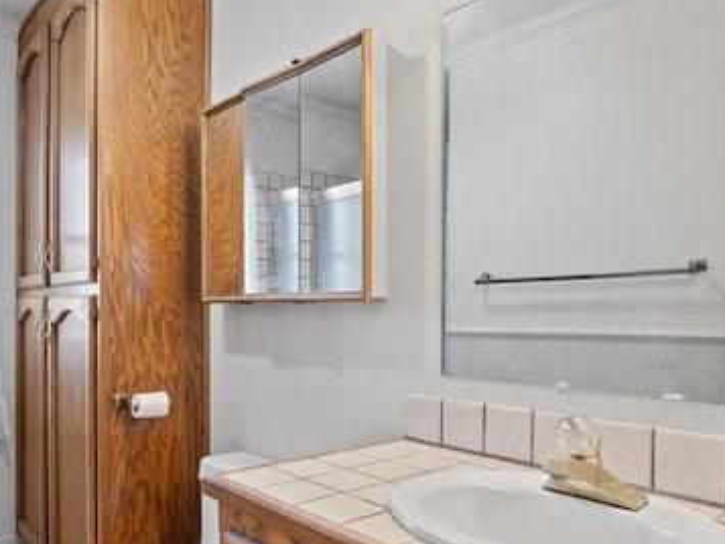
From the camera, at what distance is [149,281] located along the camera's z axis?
6.61 feet

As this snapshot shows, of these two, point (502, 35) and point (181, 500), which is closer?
point (502, 35)

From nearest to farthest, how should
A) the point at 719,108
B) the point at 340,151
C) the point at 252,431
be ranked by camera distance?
the point at 719,108
the point at 340,151
the point at 252,431

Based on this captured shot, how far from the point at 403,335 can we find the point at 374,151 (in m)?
0.46

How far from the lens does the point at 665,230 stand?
3.65ft

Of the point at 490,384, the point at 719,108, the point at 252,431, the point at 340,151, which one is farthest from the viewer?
the point at 252,431

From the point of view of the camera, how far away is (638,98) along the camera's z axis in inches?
45.6

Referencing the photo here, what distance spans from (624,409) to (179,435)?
1496mm

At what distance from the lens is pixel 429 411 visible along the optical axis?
1.39 m

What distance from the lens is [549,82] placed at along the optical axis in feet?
4.23

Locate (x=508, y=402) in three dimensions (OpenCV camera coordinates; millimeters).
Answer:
(296, 273, 1286)

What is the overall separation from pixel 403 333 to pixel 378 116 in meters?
0.54

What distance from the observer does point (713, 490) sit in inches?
39.2

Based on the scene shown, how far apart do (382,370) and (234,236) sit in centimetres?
68

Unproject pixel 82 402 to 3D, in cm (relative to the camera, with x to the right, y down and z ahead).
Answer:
(-96, 45, 198)

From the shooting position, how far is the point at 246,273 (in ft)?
6.05

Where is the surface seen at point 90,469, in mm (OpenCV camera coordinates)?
(-906, 658, 1906)

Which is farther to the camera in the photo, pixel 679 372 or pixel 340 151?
pixel 340 151

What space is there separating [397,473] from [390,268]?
556 mm

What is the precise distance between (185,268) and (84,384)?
20.8 inches

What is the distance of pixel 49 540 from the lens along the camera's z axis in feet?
7.23

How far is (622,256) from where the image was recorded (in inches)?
45.6

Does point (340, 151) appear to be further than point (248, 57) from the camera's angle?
No
